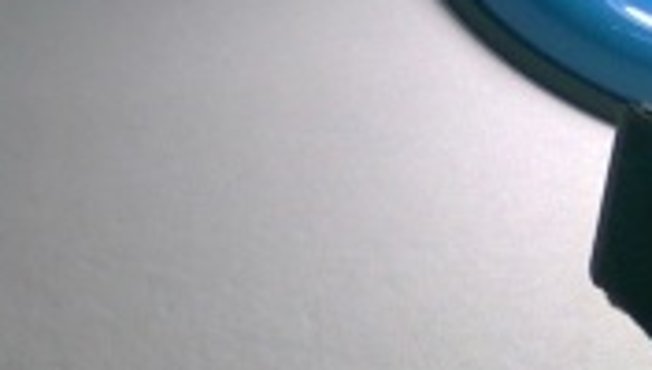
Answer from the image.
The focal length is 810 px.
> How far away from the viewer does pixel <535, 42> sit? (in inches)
8.5 in
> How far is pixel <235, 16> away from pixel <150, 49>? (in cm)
2.7 cm
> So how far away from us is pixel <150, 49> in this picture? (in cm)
18.6 cm
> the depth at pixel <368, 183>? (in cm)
18.1 cm
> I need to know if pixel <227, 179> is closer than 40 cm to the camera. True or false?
true
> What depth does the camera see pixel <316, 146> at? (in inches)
7.2 in
